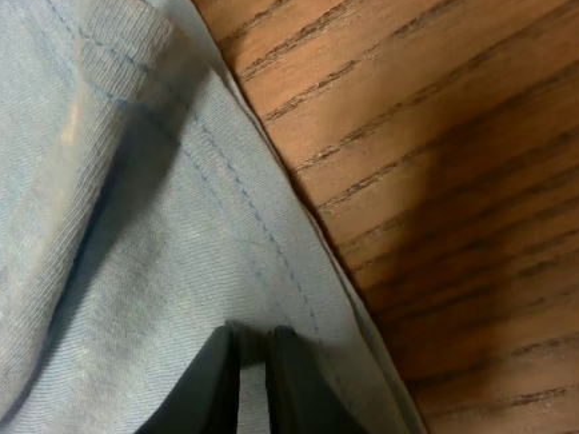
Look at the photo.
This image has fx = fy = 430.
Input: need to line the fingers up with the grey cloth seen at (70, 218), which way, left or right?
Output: Left, no doubt.
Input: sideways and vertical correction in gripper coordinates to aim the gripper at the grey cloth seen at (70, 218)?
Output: It's 4.2 centimeters left and 2.3 centimeters up in the gripper's frame.
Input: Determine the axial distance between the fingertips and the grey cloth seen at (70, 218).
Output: Approximately 1.7 centimeters.
